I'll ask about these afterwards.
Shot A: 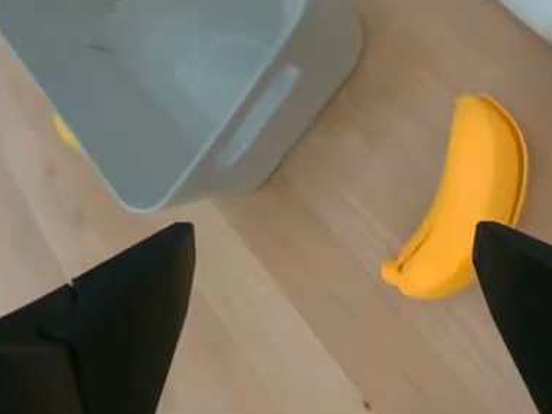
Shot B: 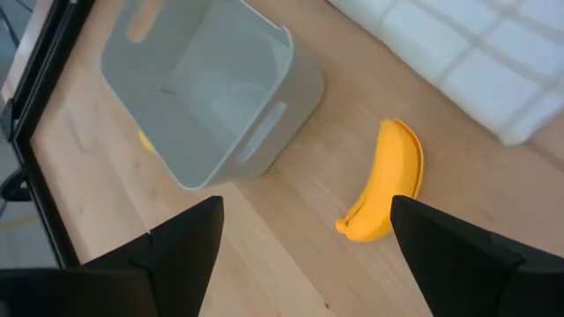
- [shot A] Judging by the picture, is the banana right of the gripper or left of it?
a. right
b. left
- a
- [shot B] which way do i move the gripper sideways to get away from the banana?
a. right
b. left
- b
